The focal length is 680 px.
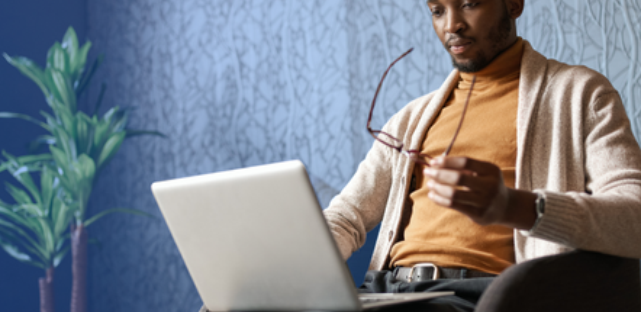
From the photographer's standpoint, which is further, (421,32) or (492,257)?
(421,32)

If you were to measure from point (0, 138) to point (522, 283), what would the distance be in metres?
2.66

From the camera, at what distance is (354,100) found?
2682 mm

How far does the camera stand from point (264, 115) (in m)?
2.91

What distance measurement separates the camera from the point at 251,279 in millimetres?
1021

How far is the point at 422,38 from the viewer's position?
8.17 ft

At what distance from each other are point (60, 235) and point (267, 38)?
1.15m

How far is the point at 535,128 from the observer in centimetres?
126

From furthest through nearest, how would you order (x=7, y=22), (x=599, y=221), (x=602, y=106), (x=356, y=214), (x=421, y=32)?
1. (x=7, y=22)
2. (x=421, y=32)
3. (x=356, y=214)
4. (x=602, y=106)
5. (x=599, y=221)

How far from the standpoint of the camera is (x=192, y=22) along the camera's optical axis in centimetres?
313

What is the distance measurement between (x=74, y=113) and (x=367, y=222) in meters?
1.66

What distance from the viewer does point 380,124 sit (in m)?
2.54

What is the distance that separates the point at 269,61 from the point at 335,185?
0.62 metres

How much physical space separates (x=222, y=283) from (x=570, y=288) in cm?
52

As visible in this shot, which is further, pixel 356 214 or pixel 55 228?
pixel 55 228

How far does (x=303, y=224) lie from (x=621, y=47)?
162cm

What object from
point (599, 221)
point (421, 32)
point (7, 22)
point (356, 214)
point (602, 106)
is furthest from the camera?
point (7, 22)

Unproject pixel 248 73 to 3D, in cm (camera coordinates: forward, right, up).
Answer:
(296, -31, 36)

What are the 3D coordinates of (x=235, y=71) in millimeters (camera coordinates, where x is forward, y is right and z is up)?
(2996, -371, 368)

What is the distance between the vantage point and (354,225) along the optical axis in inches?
59.8

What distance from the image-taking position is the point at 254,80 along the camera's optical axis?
2.94 m

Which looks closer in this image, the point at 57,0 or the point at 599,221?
the point at 599,221

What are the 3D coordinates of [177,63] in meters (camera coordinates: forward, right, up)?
(3.16, -0.66, 0.43)
